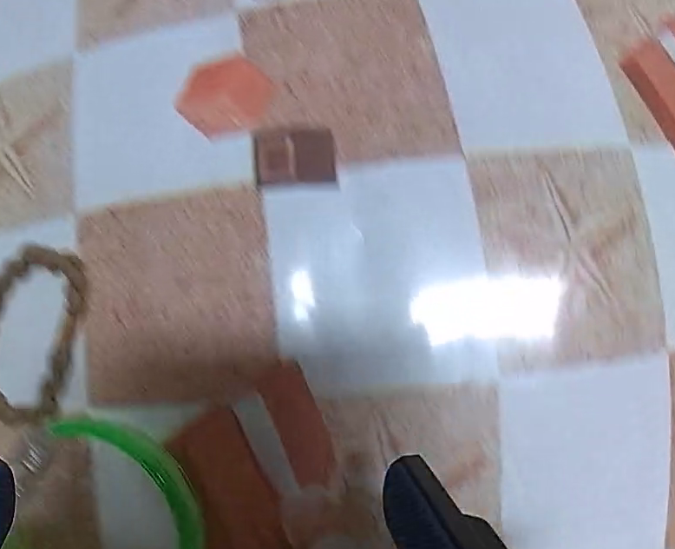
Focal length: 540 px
| more distant of the point at (380, 22) / the point at (552, 538) | The point at (380, 22) |
| camera-to-point at (33, 340) distance | 16 centimetres |
| the point at (256, 166) distance from lens | 16 centimetres |
